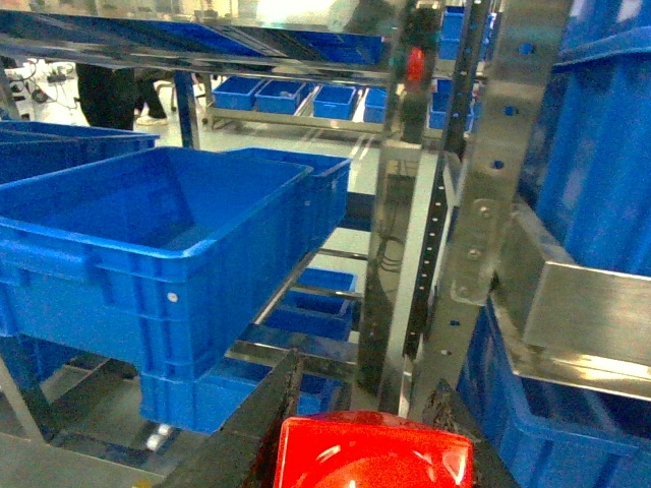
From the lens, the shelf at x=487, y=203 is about 42 centimeters away.
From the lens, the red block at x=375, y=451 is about 6 centimeters away.
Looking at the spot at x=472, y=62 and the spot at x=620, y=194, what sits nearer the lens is the spot at x=620, y=194.
